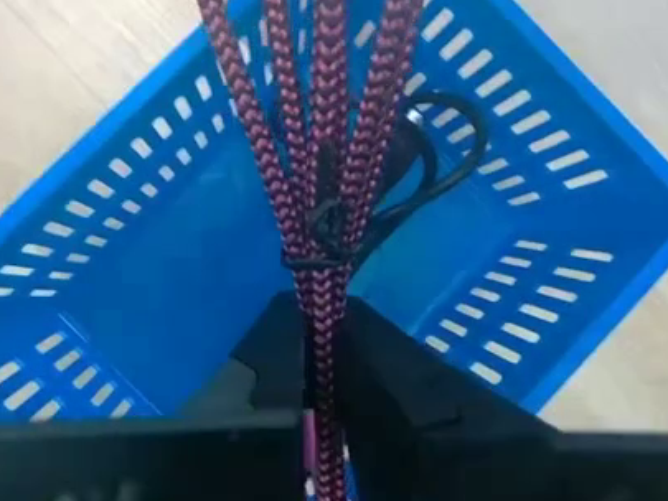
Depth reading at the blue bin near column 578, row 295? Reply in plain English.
About 14.3cm.
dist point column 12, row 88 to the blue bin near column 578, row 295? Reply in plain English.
17.8cm or so.
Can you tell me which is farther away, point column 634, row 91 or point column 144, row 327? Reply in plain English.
Point column 634, row 91 is the more distant one.
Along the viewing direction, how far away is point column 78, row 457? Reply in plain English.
Looks like 3.4cm.
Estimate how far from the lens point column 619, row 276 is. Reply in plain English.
Point column 619, row 276 sits about 13.8cm away.
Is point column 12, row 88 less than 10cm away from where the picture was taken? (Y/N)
N
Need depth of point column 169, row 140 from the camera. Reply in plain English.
Point column 169, row 140 sits about 13.3cm away.
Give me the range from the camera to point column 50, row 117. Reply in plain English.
About 16.2cm.
